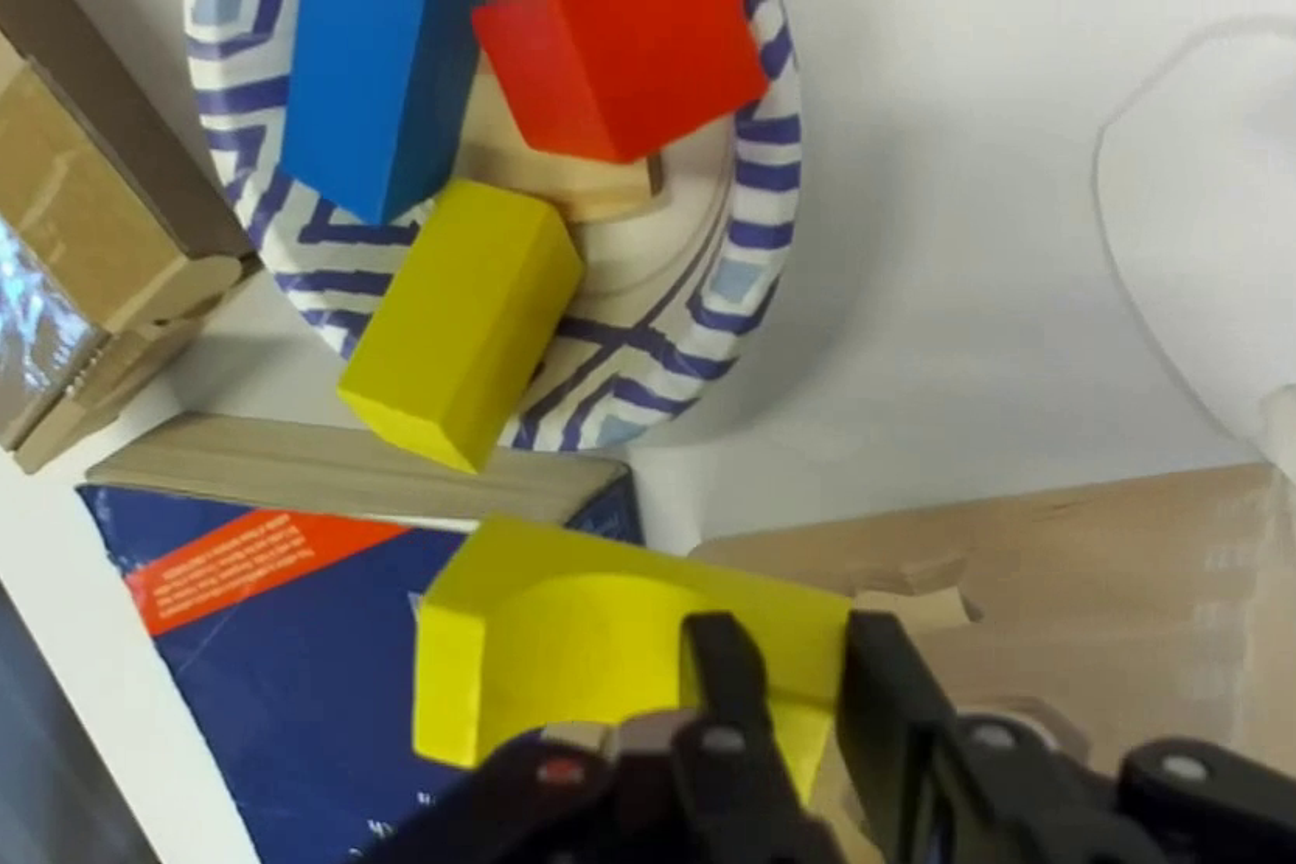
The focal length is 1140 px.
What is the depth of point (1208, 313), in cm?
21.7
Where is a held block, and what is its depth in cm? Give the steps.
Location: (595, 645)
Opposite edges: (416, 633), (838, 694)
Apparent span = sqrt((838 - 416)^2 + (694 - 633)^2) = 426 px
Actual span: about 6.4 cm
Distance = focal length * actual span / apparent span = 1140 * 6.4 / 426 = 17.1 cm
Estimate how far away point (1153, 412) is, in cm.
23.3
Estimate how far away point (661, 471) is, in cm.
30.9
